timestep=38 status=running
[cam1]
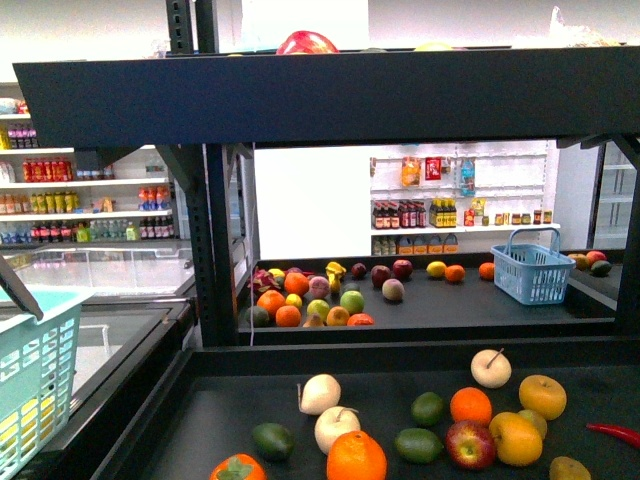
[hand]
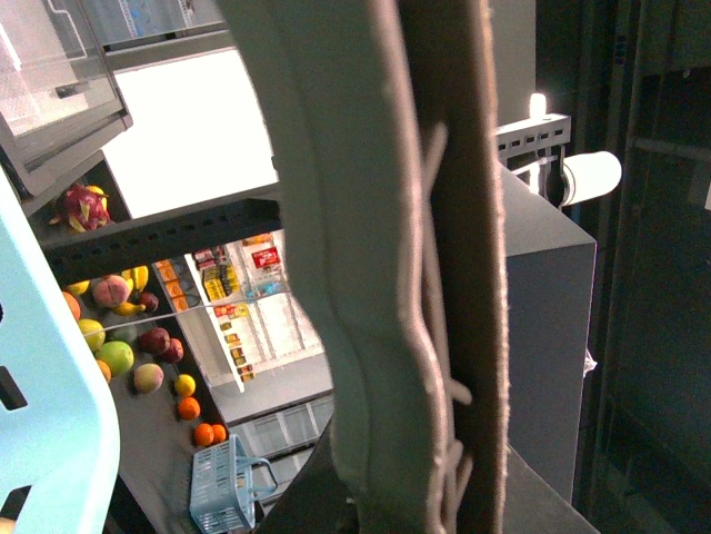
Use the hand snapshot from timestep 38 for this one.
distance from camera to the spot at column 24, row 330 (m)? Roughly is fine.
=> 0.20
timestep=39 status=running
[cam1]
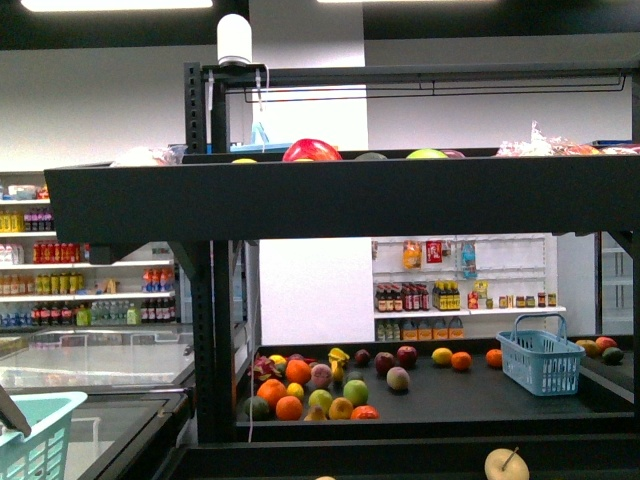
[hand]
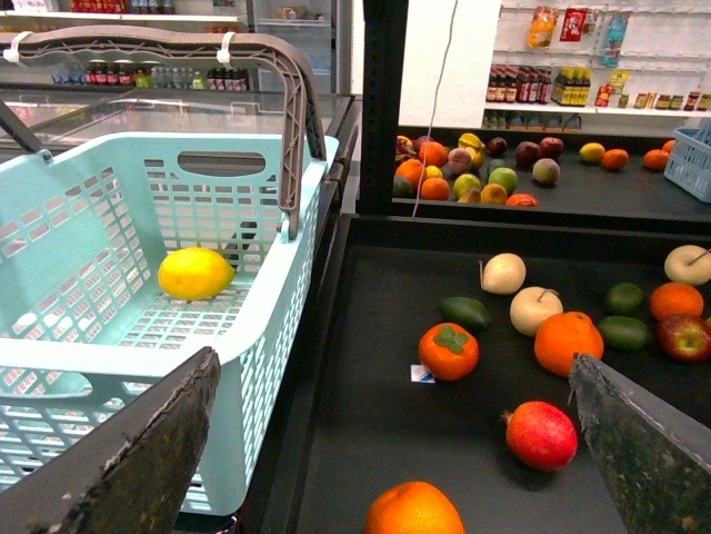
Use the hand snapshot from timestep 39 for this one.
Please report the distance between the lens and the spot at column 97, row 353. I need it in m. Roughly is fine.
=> 0.19
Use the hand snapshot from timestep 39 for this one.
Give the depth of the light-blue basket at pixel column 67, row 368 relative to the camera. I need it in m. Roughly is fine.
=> 0.19
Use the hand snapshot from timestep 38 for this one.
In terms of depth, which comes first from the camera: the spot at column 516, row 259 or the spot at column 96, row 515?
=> spot at column 96, row 515
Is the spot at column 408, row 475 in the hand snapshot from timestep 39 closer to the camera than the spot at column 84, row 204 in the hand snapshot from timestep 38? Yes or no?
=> Yes.
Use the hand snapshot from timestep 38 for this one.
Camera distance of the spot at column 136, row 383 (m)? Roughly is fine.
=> 1.21
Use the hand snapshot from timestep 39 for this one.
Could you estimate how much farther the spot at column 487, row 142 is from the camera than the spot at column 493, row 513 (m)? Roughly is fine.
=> 1.23
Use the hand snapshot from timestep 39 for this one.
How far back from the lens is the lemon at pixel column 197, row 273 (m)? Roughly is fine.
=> 0.51
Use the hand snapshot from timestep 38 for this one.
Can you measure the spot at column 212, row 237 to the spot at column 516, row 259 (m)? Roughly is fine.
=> 0.47
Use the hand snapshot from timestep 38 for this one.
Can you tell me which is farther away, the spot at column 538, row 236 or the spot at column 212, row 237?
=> spot at column 212, row 237
